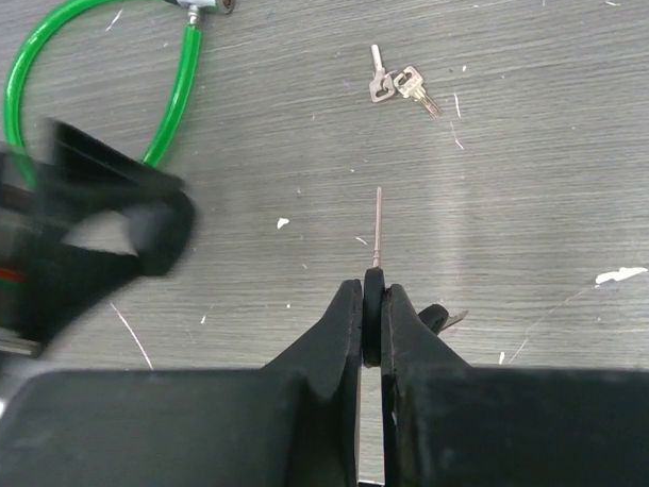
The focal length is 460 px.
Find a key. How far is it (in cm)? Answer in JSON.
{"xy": [410, 80], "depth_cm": 31.7}
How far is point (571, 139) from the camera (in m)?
0.289
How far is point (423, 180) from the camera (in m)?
0.317
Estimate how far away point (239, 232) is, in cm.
36.0
